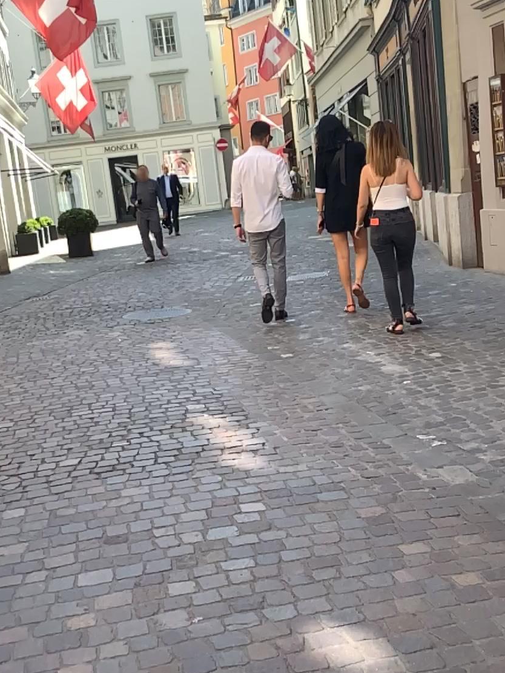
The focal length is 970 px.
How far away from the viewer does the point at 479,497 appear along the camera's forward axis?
3.75 metres

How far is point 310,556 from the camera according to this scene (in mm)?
3287

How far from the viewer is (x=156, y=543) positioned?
3.53 m

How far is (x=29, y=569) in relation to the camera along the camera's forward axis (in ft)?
11.2

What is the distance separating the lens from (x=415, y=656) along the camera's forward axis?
256 cm

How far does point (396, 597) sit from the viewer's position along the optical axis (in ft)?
9.59

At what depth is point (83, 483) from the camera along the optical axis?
14.2 feet
